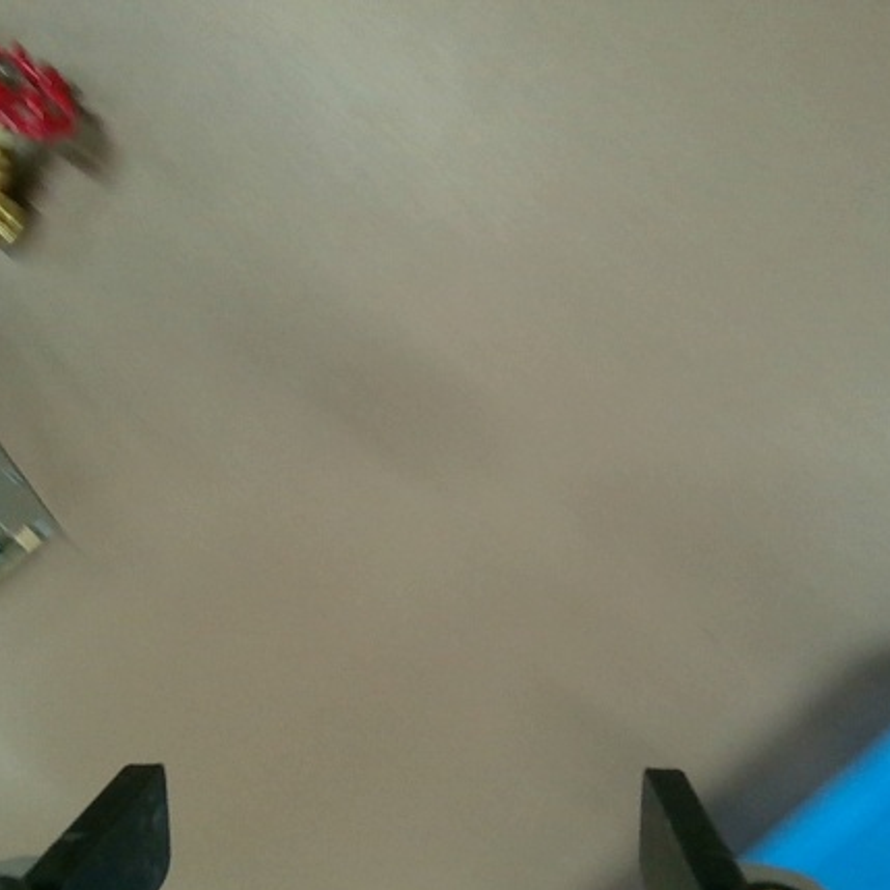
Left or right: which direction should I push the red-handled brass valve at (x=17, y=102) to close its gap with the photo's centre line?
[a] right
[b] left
[a]
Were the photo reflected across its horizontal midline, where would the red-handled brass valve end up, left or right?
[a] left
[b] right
[a]
